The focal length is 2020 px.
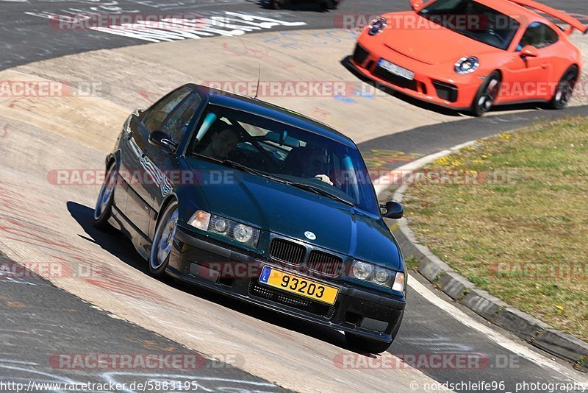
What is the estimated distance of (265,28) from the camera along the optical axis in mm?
40937

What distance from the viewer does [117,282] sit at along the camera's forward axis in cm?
1318

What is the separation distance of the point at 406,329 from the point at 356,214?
123 centimetres

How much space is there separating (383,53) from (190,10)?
31.1 ft

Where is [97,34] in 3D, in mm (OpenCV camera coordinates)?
(-3487, -2875, 35781)

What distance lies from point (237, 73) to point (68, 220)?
632 inches

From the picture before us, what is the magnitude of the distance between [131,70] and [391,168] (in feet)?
18.6

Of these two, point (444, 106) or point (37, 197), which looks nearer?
point (37, 197)

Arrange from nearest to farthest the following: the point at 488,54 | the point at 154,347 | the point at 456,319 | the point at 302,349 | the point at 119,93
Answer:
the point at 154,347 < the point at 302,349 < the point at 456,319 < the point at 119,93 < the point at 488,54

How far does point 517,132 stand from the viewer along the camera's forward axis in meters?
32.8

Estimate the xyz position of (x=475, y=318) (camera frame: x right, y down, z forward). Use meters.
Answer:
(1.58, 1.06, 17.62)

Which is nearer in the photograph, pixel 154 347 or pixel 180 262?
pixel 154 347

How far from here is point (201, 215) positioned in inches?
540

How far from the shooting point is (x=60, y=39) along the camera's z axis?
33875mm

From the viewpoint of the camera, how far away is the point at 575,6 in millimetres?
57656

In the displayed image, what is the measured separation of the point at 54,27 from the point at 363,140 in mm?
7730

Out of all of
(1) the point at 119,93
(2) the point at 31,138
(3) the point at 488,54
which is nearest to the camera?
(2) the point at 31,138

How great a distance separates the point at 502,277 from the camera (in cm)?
1897

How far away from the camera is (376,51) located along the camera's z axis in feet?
114

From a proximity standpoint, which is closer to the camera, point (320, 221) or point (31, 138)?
point (320, 221)

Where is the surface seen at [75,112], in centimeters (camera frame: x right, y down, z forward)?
(-287, -110, 2645)

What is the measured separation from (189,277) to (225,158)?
2090mm

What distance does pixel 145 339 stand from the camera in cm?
1120
